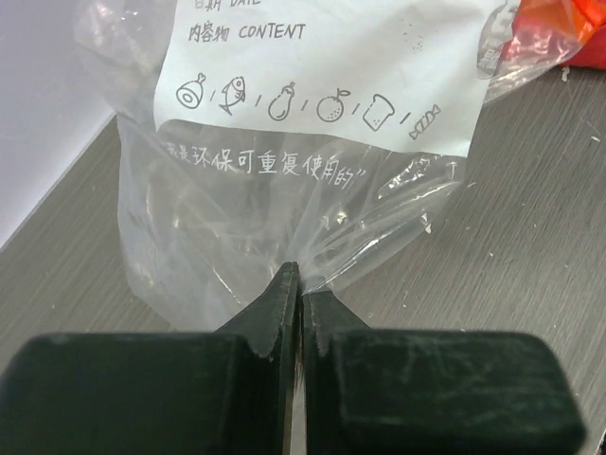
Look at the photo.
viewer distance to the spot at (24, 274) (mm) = 513
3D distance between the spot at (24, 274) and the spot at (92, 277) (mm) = 124
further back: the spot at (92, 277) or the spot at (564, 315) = spot at (92, 277)
